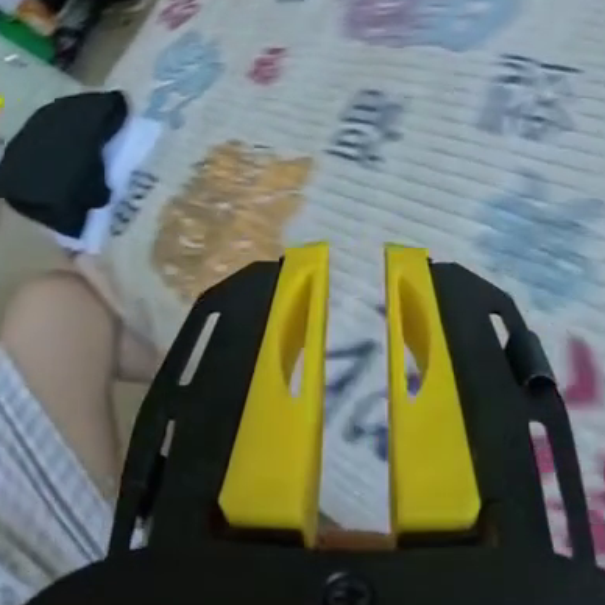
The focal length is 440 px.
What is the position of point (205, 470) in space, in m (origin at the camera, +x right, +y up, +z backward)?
(-0.016, -0.027, -0.069)

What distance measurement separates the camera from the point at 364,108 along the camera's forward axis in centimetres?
32.1

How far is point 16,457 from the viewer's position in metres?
0.35

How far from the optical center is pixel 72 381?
0.42 meters

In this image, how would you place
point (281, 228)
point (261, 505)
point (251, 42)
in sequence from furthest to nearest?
1. point (251, 42)
2. point (281, 228)
3. point (261, 505)

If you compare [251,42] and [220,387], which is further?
[251,42]

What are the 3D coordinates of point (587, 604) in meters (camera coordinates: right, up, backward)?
(0.035, -0.040, -0.041)

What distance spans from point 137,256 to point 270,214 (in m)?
0.17

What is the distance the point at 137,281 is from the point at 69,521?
238 millimetres

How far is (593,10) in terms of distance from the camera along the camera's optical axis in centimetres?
22.0

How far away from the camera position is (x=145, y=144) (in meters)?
0.48

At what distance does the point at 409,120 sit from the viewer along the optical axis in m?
0.29

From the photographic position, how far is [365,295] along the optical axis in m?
0.29

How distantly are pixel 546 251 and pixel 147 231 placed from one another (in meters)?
0.38

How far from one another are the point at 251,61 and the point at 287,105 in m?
0.09

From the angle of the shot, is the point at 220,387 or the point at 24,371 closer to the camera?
the point at 220,387

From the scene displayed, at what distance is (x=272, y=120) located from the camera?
38.0 centimetres

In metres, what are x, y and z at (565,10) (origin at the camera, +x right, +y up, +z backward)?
(0.186, 0.210, -0.233)

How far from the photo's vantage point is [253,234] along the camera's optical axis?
0.36 meters

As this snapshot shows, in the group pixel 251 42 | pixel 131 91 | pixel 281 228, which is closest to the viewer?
pixel 281 228

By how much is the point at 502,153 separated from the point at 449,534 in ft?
0.84

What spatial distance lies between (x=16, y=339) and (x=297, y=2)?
46.1cm

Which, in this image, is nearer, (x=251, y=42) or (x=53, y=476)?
(x=53, y=476)
